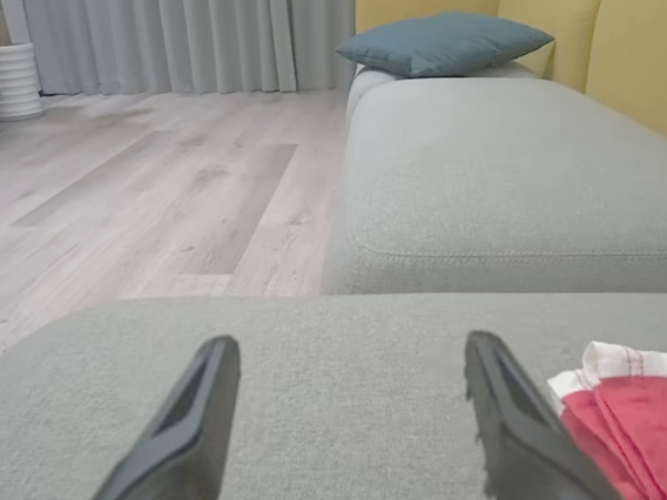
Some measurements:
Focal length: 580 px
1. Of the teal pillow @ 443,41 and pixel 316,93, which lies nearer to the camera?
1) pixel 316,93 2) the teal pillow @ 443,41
2)
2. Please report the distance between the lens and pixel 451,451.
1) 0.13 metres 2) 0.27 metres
2)
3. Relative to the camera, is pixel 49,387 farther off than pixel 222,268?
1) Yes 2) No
2)
